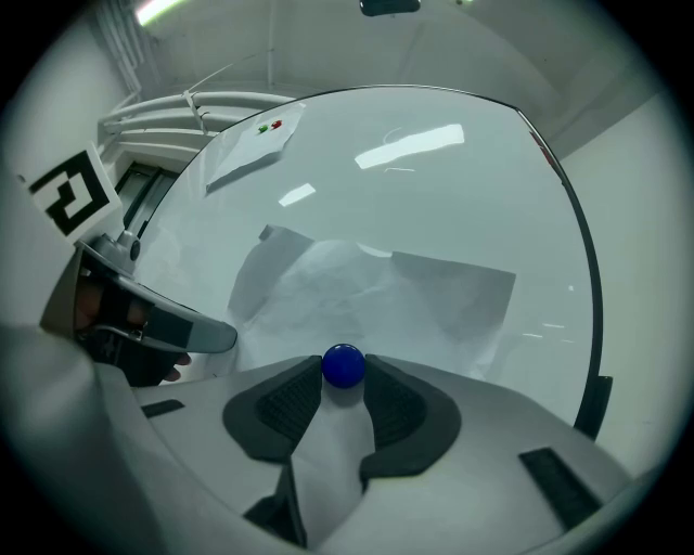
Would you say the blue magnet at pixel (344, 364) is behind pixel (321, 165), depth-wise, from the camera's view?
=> no
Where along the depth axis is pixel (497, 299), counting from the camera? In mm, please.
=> It's about 91 mm away.
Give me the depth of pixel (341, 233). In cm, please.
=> I'd say 14 cm.
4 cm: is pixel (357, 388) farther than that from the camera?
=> yes
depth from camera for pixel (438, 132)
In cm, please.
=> Maybe 17 cm.
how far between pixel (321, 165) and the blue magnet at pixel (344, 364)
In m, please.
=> Straight line: 0.22 m.
